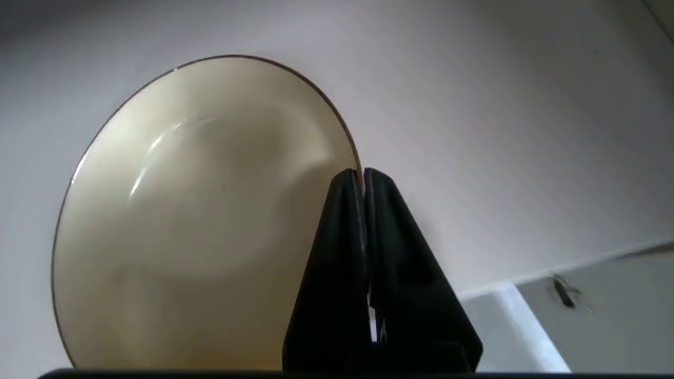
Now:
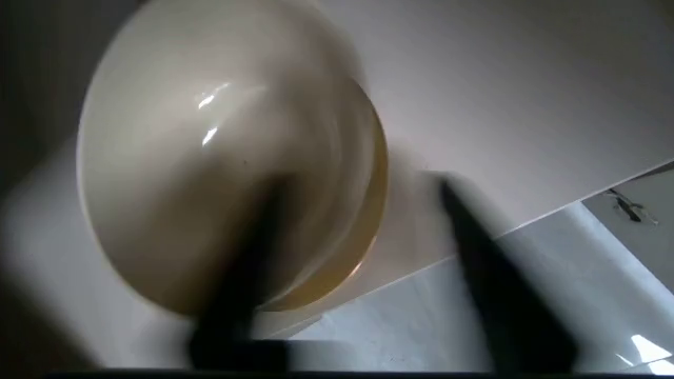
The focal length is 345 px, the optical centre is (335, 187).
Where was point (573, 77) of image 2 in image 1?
[571, 135]
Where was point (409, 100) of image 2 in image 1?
[395, 121]
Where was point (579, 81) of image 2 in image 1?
[577, 141]
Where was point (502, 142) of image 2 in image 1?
[491, 187]
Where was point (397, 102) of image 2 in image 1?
[382, 121]
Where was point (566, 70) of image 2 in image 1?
[564, 126]
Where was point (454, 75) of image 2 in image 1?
[449, 106]
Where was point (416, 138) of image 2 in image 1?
[396, 164]
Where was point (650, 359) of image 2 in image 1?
out of view
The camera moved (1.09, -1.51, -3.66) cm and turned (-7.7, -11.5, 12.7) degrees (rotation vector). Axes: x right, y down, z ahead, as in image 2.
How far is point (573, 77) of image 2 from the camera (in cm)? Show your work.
Same point in image 1: (571, 135)
Lens distortion: small
Without the rotation = (571, 135) rotated by (7.7, 11.5, -12.7) degrees = (676, 0)
Parallax in x = 676 - 573 = 103 px
Pixels from centre = 676 - 335 = 341 px
Depth = (focal length · move right - pixels from centre · move ahead) / parallax = (345 · 1.09 - 341 · (-3.66)) / 103 = (376.05 - (-1248.06)) / 103 = 1624.11 / 103 = 15.8 cm
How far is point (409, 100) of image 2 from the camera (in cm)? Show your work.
Same point in image 1: (395, 121)
Lens distortion: small
Without the rotation = (395, 121) rotated by (7.7, 11.5, -12.7) degrees = (450, 46)
Parallax in y = 46 - 100 = -54 px
Pixels from centre = 46 - 187 = -141 px
Depth = (focal length · move down - pixels from centre · move ahead) / parallax = (345 · (-1.51) - (-141) · (-3.66)) / (-54) = (-520.95 - 516.06) / (-54) = -1037.01 / (-54) = 19.2 cm
